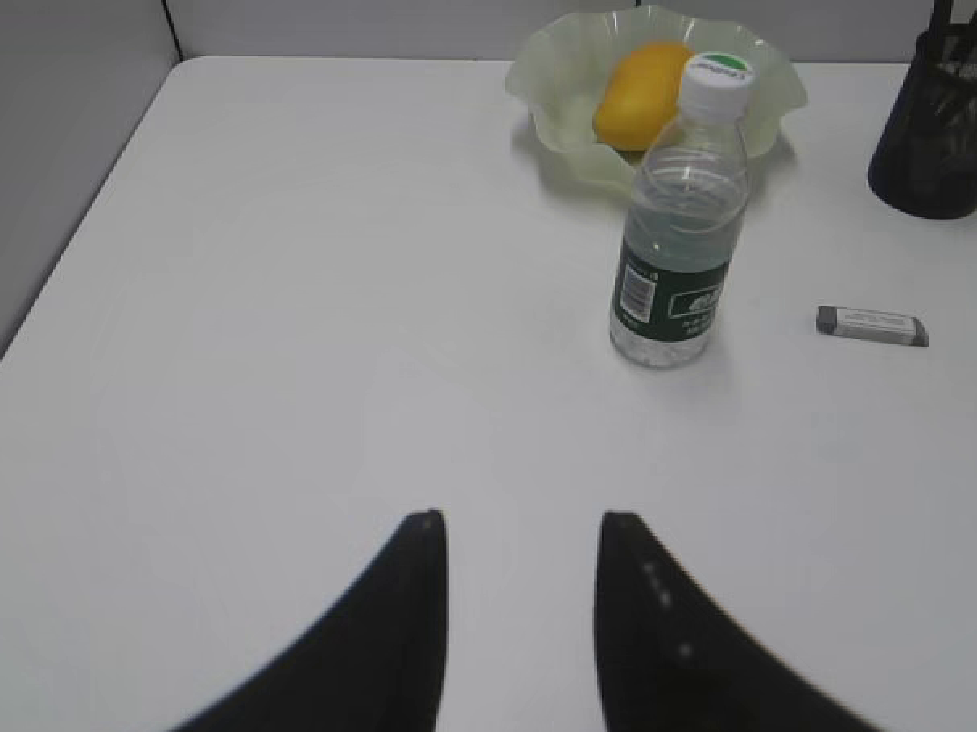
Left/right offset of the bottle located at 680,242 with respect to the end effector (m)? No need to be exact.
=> 0.08 metres right.
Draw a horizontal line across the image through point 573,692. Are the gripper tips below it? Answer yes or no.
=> No.
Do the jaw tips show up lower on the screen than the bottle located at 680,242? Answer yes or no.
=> Yes.
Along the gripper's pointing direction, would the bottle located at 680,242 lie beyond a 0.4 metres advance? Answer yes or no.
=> No.
